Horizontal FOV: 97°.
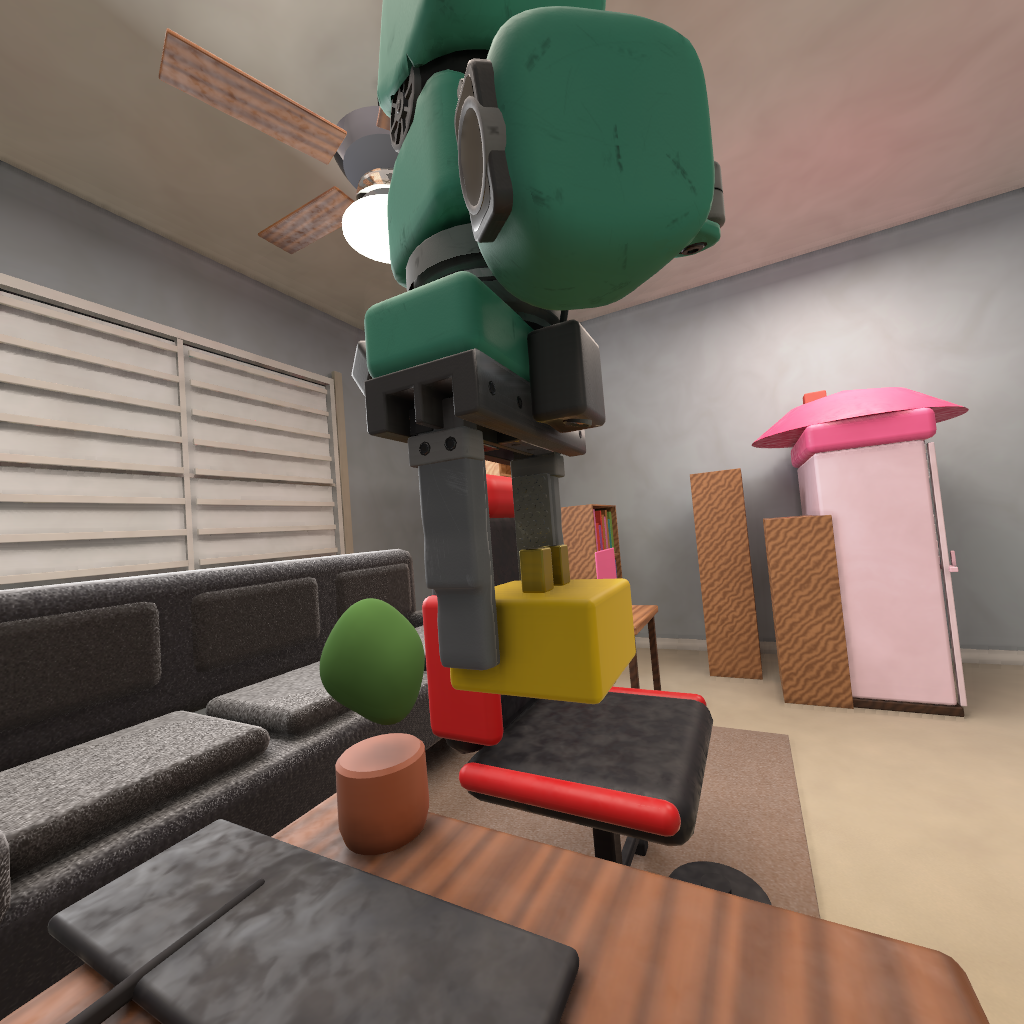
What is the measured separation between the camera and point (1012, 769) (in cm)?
177.9

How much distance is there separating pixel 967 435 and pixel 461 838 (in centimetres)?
399.7

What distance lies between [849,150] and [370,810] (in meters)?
3.584

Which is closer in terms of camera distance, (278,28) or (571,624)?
(571,624)

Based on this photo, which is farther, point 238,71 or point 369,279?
point 369,279

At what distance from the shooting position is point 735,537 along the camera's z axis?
9.897 feet

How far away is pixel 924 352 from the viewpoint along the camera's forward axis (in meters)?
3.055

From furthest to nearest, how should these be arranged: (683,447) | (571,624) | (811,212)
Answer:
1. (683,447)
2. (811,212)
3. (571,624)

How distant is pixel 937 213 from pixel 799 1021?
447.5 centimetres

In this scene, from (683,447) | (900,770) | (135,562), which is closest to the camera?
(900,770)

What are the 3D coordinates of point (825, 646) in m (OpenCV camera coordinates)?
(1.726, 0.741, 2.473)

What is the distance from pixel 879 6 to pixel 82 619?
369.4 centimetres

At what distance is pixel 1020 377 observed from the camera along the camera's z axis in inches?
111.76

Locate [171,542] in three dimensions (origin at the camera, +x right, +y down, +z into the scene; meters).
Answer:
(-1.897, 0.170, 2.502)

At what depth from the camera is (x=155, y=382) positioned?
2506 mm

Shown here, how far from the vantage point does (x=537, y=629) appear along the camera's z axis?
6.15 inches

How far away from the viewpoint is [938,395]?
9.911 feet

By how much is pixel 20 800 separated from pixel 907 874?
239.7 cm

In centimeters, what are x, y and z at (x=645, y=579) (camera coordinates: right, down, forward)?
(116.5, 58.9, 392.0)

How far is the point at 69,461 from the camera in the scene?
211.2 centimetres

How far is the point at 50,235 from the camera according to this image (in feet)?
7.213

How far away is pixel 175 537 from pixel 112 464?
0.480 meters

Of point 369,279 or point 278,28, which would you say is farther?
point 369,279
